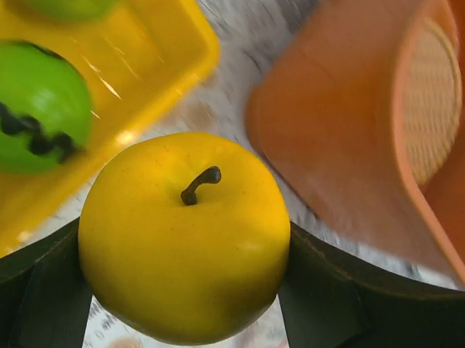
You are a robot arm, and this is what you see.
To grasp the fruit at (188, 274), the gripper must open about 6.9 cm.
